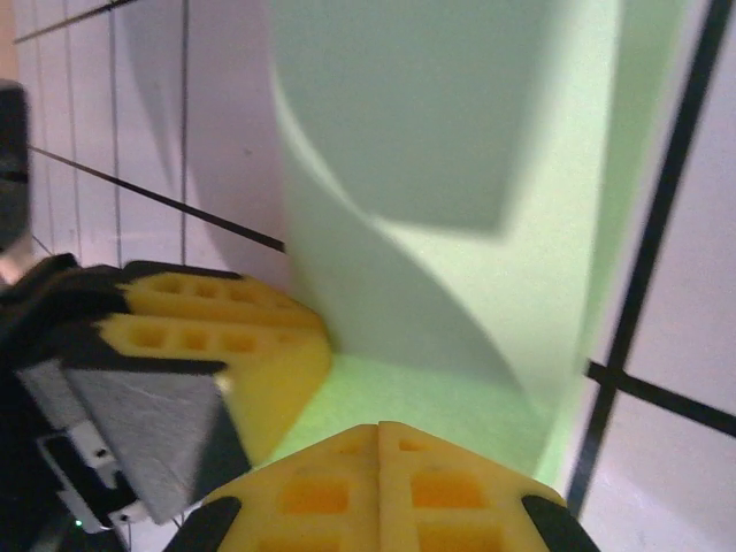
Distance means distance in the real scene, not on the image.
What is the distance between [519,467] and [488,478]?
0.05 meters

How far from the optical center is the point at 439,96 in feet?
0.37

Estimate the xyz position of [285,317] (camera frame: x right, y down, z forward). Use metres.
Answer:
(-0.026, 0.012, 0.145)

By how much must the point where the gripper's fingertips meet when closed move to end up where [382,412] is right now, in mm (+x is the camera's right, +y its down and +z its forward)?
(2, 6, 47)

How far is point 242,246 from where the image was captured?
0.615ft

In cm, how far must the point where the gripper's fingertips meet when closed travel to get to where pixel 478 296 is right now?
4.3

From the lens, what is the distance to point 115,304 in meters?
0.14

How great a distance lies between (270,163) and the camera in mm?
166

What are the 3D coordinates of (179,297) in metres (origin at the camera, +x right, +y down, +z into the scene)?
(-0.059, 0.005, 0.141)

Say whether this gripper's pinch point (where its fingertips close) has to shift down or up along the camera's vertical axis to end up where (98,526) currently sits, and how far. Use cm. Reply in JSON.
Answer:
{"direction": "down", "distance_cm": 3.8}

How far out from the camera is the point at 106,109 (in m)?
0.29

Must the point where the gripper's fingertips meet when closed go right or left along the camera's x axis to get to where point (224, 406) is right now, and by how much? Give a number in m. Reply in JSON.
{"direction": "left", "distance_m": 0.039}

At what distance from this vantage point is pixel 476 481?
6.8cm

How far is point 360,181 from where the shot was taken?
0.441ft

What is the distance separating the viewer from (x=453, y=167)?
0.11 meters

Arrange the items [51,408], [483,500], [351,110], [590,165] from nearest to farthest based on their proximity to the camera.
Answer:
[483,500] → [590,165] → [51,408] → [351,110]

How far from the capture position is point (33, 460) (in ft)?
0.38

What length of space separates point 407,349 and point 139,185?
20.8 centimetres

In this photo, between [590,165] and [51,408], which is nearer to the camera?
[590,165]

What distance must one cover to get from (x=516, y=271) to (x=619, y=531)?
58 mm

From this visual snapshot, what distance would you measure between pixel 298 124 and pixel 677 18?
0.352 feet

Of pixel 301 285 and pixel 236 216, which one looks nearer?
pixel 301 285

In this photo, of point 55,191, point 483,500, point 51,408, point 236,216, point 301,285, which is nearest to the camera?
point 483,500

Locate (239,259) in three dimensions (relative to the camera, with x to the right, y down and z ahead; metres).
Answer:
(-0.054, -0.009, 0.190)

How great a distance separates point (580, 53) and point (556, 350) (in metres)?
0.06

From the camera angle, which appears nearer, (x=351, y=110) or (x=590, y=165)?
(x=590, y=165)

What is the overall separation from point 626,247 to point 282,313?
99 millimetres
